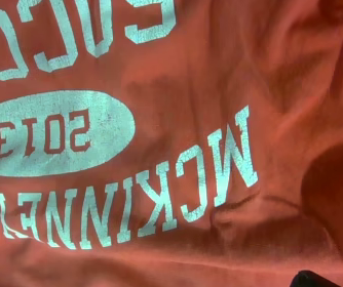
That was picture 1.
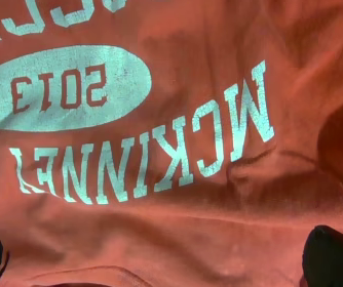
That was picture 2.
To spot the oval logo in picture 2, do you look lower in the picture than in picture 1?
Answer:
no
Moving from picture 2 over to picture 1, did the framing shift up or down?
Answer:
up
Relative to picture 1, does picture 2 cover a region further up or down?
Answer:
down
